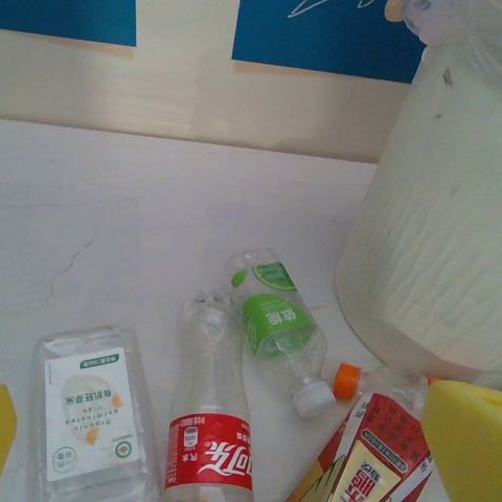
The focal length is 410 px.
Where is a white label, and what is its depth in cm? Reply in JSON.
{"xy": [91, 431], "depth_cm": 28.5}
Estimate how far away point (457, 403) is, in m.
0.081
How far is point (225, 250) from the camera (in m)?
0.481
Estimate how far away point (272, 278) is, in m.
0.388
